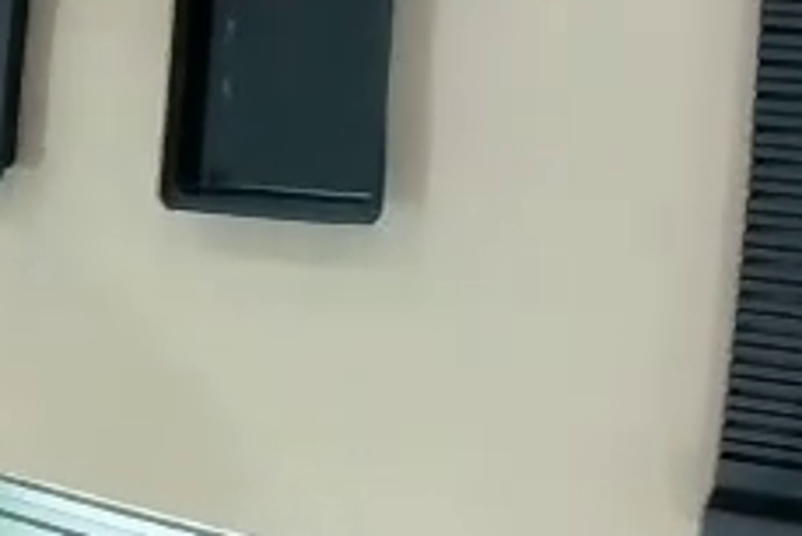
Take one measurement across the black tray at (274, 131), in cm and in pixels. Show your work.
Physical size ≈ 12.5 cm
Opposite edges: (178, 36), (391, 51)
Apparent size = √((391 - 178)² + (51 - 36)²) = 214 px
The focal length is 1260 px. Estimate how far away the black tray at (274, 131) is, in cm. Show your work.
Distance from the camera = focal length · physical size / apparent size = 1260 · 12.5 / 214 = 73.6 cm
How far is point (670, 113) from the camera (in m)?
0.611
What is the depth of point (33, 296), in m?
0.804
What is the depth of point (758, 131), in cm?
57.0
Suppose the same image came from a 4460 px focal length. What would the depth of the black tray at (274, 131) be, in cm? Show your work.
Distance from the camera = focal length · physical size / apparent size = 4460 · 12.5 / 214 = 260.5 cm
